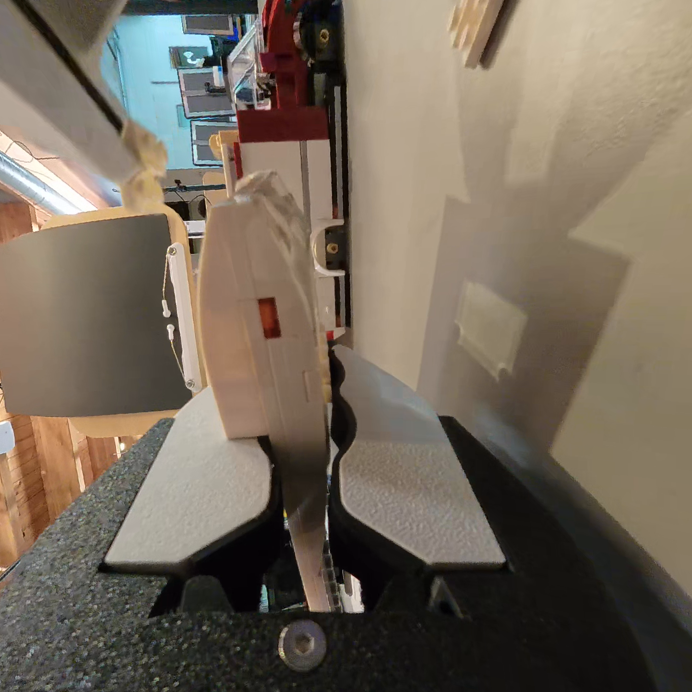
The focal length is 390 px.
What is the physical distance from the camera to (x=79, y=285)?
1.830 ft

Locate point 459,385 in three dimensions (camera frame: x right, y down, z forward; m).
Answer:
(0.035, 0.013, 0.126)

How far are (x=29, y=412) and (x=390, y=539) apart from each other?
774mm

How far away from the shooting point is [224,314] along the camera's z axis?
7.1 cm

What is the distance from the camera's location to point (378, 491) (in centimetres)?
7.4

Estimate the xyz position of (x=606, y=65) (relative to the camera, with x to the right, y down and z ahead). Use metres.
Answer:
(0.043, -0.046, 0.075)

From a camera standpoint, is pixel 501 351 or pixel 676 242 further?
pixel 501 351

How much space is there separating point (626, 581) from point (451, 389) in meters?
0.067

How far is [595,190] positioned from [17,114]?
0.101m

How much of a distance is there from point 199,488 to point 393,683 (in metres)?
0.046

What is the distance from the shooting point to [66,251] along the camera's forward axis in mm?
555

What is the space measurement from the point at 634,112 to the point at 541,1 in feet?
0.119

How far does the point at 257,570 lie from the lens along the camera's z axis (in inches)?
2.76

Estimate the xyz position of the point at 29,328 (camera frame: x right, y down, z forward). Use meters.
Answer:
(-0.524, -0.027, 0.591)

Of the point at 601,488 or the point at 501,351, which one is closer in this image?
the point at 601,488

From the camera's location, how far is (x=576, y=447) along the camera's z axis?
3.28 inches

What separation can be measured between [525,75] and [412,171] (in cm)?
5.9

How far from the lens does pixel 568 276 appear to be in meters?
0.084

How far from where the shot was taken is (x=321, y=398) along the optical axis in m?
0.082

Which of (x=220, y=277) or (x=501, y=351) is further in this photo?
(x=501, y=351)

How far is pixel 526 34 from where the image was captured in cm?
9.2
